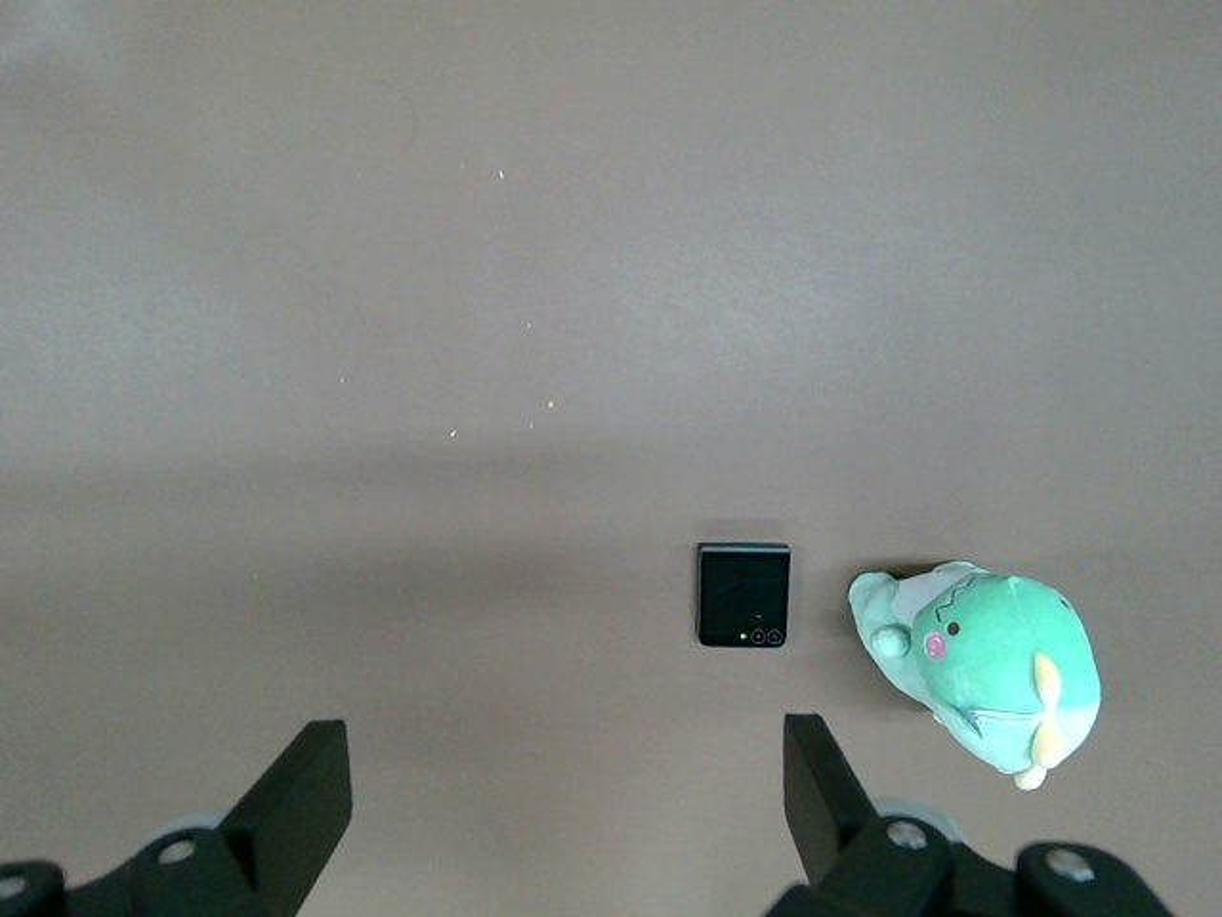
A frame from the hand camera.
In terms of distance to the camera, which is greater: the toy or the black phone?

The farther one is the black phone.

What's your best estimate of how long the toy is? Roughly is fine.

About 144 mm, I think.

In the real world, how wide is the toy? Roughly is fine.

The toy: about 103 mm.

